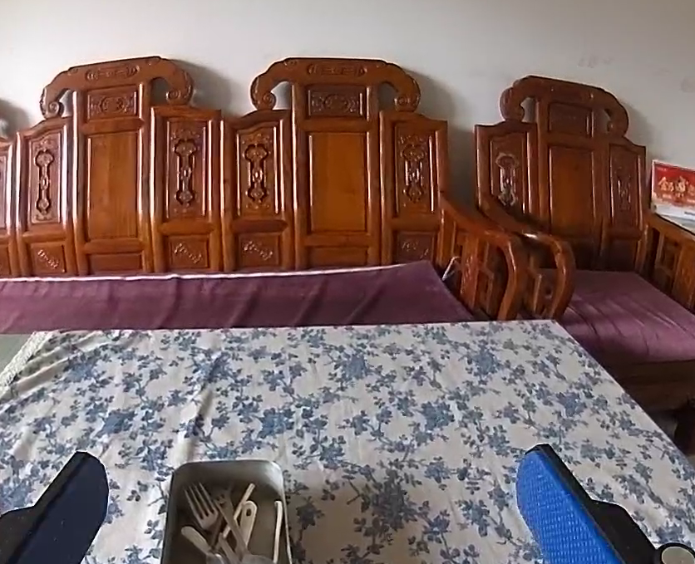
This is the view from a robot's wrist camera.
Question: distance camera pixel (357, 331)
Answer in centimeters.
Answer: 94.9 centimeters

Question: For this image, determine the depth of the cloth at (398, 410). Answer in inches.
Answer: 28.3 inches

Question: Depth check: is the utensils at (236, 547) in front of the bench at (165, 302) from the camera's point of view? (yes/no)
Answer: Yes

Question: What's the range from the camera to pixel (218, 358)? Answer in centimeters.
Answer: 83.1 centimeters

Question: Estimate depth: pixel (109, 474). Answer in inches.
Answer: 21.8 inches

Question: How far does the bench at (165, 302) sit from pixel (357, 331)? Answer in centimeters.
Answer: 59.8 centimeters

